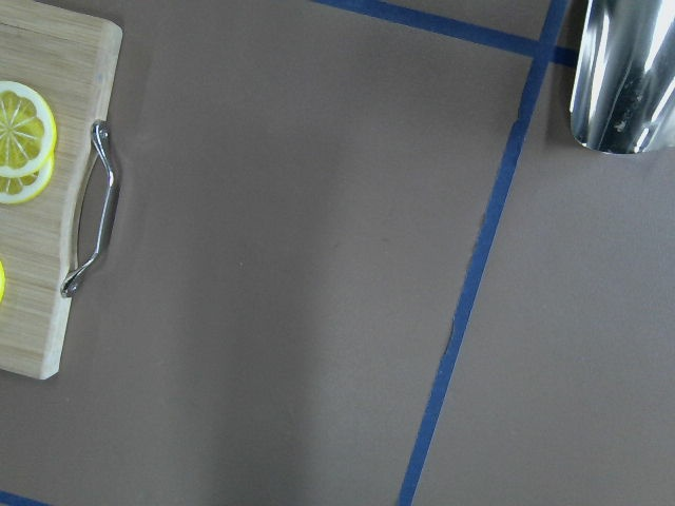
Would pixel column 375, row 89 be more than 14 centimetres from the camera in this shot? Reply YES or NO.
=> YES
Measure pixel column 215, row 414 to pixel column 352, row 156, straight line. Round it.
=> 20 centimetres
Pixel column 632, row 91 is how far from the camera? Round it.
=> 29 centimetres
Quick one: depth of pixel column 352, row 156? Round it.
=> 32 centimetres
